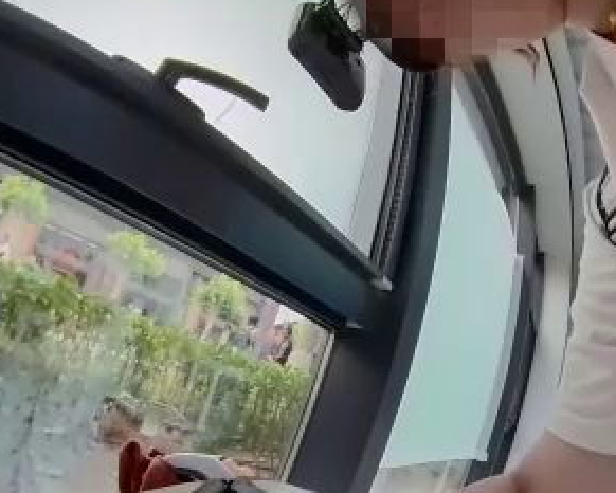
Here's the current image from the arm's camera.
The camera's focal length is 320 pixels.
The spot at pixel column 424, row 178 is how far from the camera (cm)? The spot at pixel column 424, row 178 sits about 60.9 cm away.
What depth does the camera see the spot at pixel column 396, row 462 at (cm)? 75.5 cm from the camera.
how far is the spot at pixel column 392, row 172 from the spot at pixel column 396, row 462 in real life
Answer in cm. About 72.2 cm apart.
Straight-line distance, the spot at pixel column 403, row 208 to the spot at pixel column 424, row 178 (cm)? Around 8.5 cm.
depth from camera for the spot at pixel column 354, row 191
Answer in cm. That's 60.0 cm.
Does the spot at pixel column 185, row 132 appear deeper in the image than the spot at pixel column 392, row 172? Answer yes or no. no
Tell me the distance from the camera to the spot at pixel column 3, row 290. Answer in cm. It's roughly 22.4 cm from the lens.
